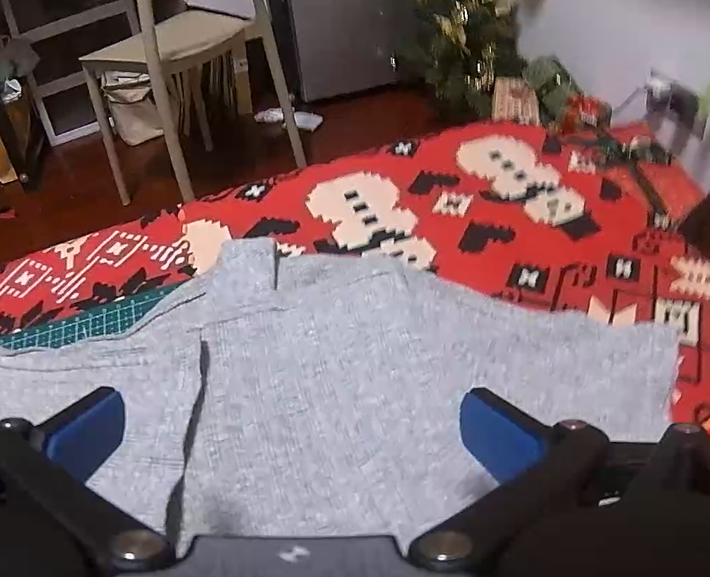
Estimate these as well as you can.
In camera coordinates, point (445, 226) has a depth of 34.6 cm.
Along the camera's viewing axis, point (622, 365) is 24.5 cm out.
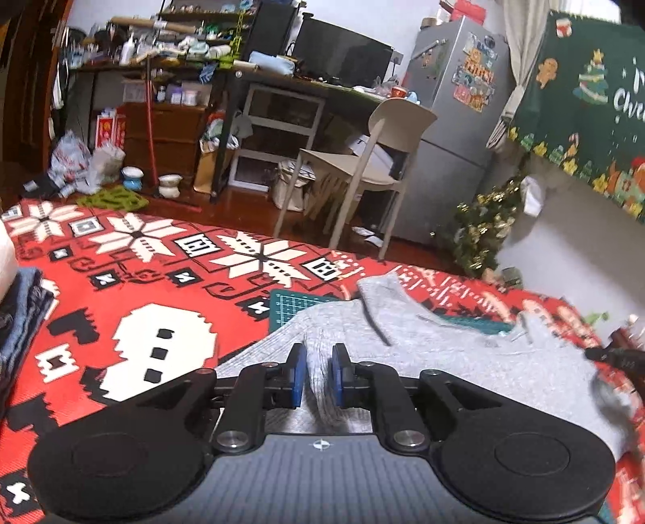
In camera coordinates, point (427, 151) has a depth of 141.9 cm.
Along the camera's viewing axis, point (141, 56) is 103.5 cm out.
